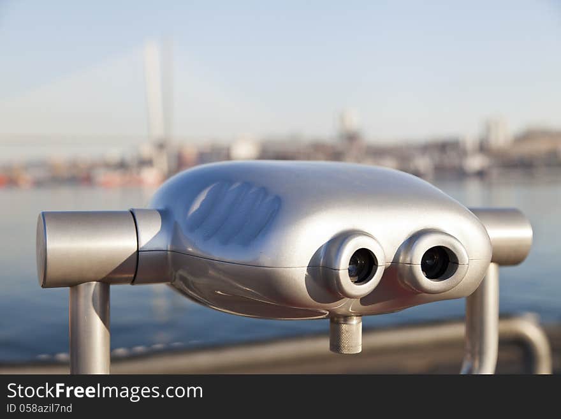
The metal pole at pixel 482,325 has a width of 3.7 cm.
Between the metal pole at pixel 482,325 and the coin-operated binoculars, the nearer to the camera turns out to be the coin-operated binoculars.
